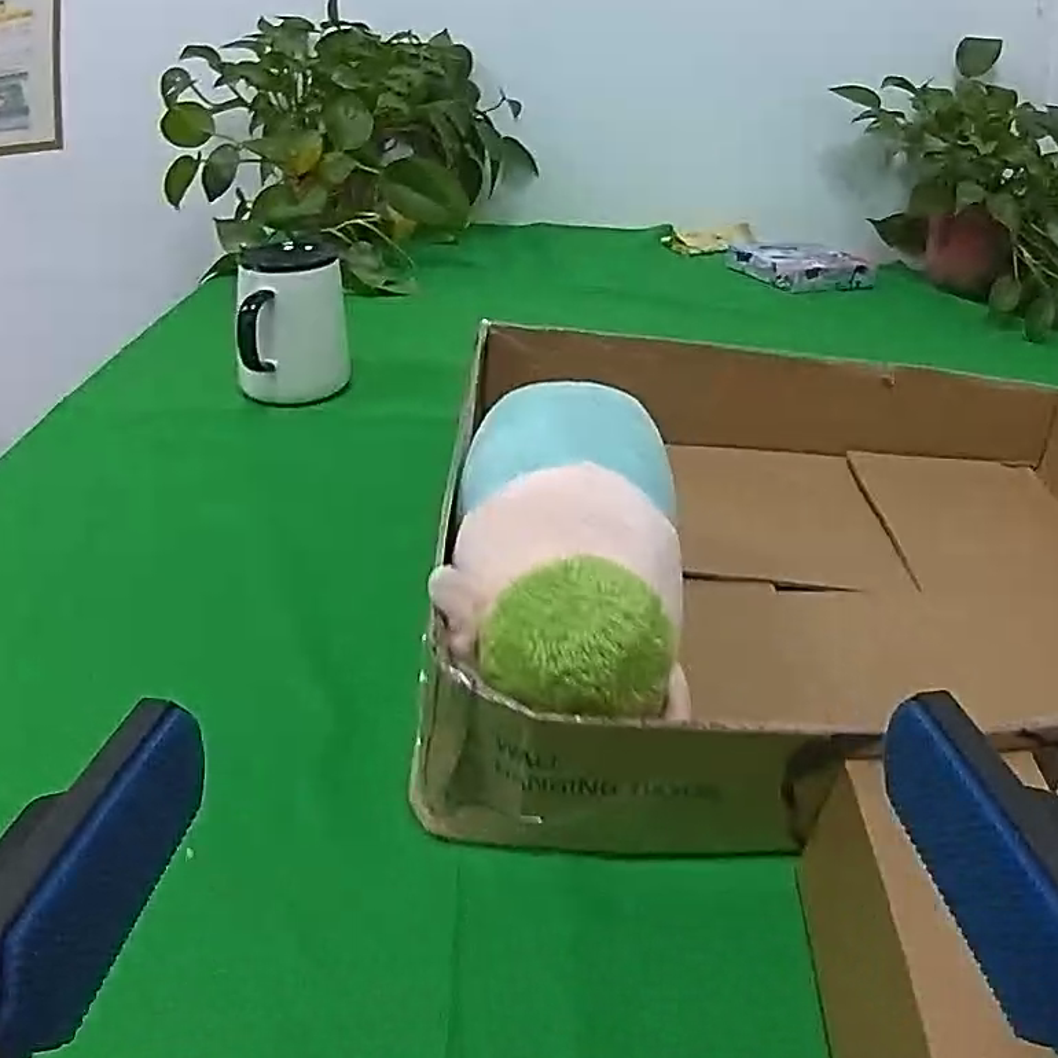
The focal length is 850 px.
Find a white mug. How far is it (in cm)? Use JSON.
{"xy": [291, 322], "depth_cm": 68.1}
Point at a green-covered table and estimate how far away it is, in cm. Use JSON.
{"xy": [263, 550], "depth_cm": 51.8}
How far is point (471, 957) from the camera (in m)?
0.278
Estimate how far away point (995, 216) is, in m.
1.132
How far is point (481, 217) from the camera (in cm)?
143.3
